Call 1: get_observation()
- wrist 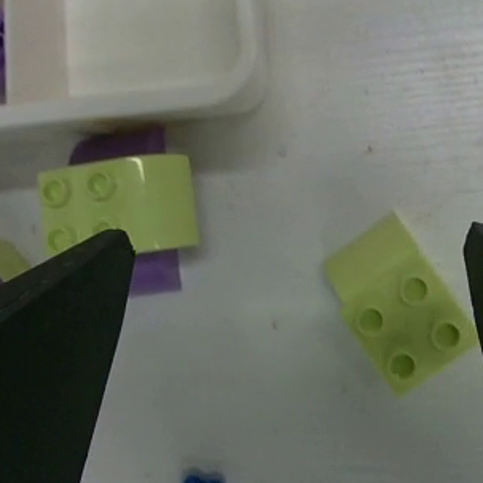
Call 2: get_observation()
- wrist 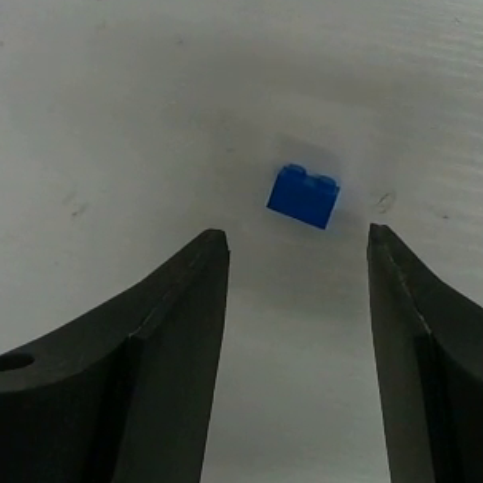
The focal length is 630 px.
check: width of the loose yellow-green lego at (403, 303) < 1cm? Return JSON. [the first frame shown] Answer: {"estimate": false}
